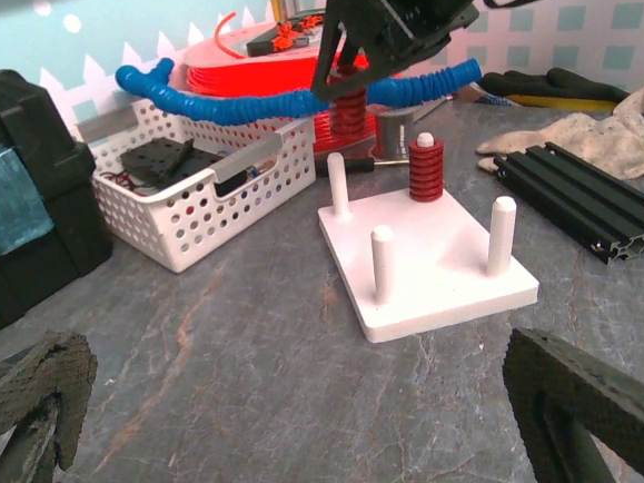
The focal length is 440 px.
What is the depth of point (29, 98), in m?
0.339
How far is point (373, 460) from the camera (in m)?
0.227
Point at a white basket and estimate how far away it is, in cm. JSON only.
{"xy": [177, 224], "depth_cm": 37.2}
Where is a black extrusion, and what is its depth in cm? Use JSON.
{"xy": [595, 207], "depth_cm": 33.8}
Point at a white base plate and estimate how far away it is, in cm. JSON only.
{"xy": [444, 288], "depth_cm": 30.1}
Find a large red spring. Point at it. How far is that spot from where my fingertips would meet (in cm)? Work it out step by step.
Where the fingertips would meet: pixel (302, 373), depth ≈ 9.5 cm
Large red spring: pixel (424, 149), depth ≈ 37.4 cm
Ahead = object depth - fingertip depth = 37.4 - 9.5 = 27.9 cm
Right of the fingertips ≈ 10.7 cm
Down from the fingertips ≈ -9.5 cm
Total distance = sqrt(ahead^2 + right^2 + down^2) = sqrt(27.9^2 + 10.7^2 + (-9.5)^2) = 31.4 cm
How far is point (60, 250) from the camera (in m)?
0.389
